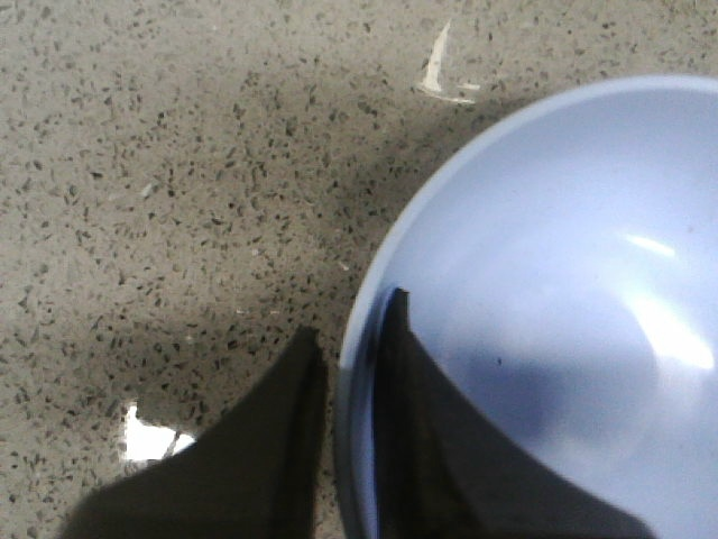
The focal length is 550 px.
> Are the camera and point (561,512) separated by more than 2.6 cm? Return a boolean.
True
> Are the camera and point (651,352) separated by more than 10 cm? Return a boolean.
True
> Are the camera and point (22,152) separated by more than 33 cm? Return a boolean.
False
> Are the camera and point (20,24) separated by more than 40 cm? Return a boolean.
False
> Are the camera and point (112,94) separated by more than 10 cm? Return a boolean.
True
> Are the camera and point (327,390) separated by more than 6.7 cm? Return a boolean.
True
